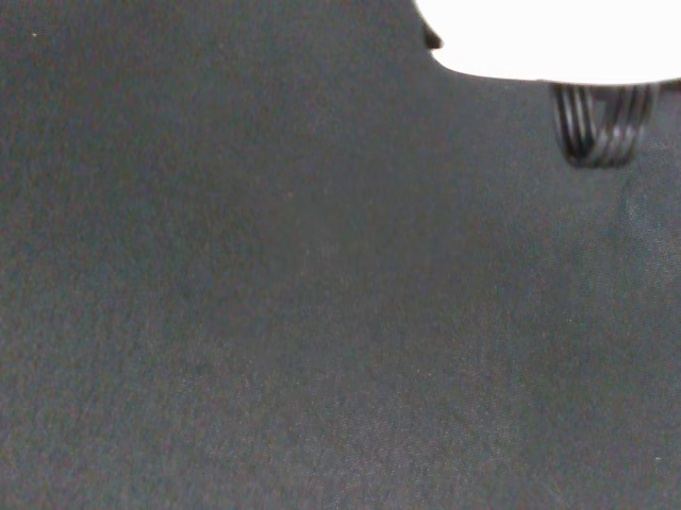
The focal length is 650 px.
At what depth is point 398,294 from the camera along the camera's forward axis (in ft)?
0.68

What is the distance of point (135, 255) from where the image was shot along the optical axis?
20.6cm

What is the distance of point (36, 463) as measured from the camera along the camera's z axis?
20.2 centimetres

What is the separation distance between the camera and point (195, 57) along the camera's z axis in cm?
21.0

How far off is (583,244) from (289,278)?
0.311ft

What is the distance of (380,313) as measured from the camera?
207mm

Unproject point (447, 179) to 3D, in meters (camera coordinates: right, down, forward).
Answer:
(0.034, -0.025, 0.210)

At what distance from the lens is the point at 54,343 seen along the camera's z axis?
204 mm

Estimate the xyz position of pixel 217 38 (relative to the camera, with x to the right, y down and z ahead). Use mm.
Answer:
(-40, -70, 210)

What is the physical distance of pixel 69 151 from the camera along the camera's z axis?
207 millimetres

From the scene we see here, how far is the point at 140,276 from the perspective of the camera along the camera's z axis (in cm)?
20.6

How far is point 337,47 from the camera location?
0.21 meters

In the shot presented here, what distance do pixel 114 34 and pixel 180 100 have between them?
0.03 metres

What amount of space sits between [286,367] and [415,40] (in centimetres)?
11.3

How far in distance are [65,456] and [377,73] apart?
155mm

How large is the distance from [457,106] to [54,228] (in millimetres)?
134

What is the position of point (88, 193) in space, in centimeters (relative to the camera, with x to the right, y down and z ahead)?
(-8.0, -2.0, 20.7)

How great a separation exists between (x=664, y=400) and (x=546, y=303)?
48 millimetres
